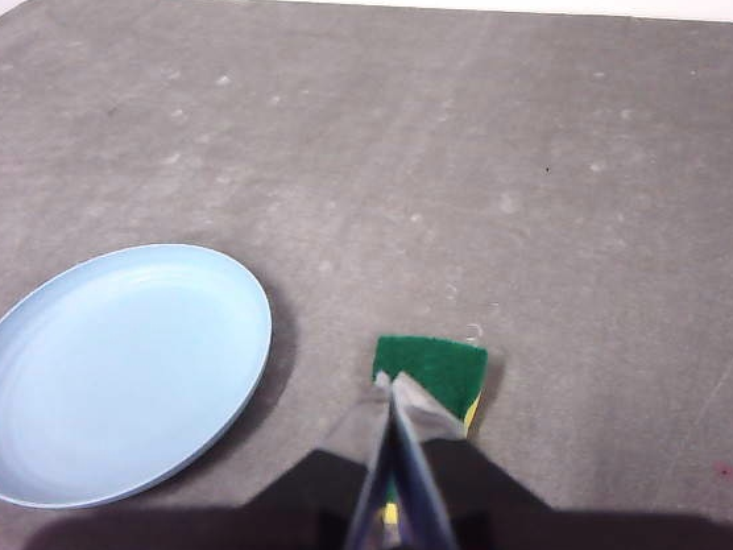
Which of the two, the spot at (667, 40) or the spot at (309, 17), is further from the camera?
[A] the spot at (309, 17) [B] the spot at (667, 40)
A
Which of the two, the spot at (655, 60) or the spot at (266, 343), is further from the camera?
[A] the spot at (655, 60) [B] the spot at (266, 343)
A
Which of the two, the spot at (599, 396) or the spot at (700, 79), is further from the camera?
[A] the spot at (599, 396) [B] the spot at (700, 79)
B
